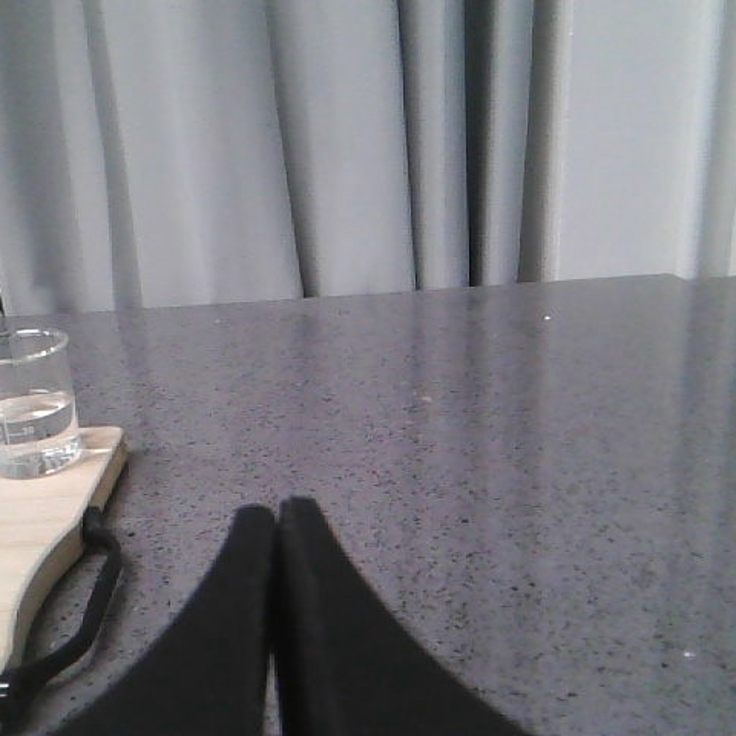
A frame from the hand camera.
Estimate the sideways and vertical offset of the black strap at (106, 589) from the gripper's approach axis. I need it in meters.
left: 0.065 m, then down: 0.110 m

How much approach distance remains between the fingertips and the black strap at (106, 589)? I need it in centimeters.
13.3 cm

